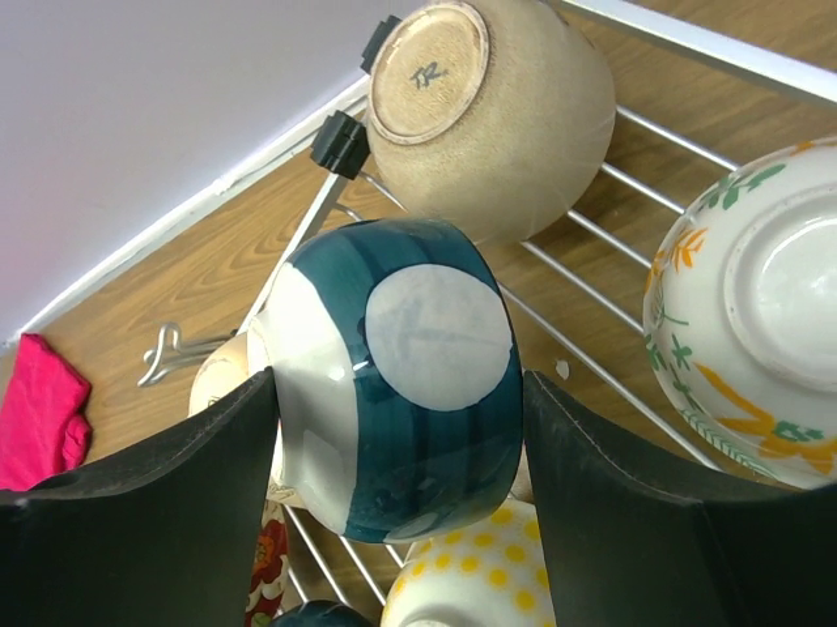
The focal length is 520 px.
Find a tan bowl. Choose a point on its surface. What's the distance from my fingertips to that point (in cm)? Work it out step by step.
Where the fingertips would meet: at (401, 384), depth ≈ 14.9 cm
Tan bowl: at (492, 103), depth ≈ 19.0 cm
Ahead = object depth − fingertip depth = 19.0 − 14.9 = 4.1 cm
Right of the fingertips ≈ 3.2 cm
Down from the fingertips ≈ -9.9 cm
Straight-line distance = √(ahead² + right² + down²) = √(4.1² + 3.2² + (-9.9)²) = 11.2 cm
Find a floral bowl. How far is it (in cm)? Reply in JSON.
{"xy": [739, 307], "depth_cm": 14.2}
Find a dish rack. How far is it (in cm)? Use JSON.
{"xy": [808, 84], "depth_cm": 14.0}
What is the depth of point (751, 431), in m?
0.152
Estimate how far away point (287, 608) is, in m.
0.358
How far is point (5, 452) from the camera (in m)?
0.662
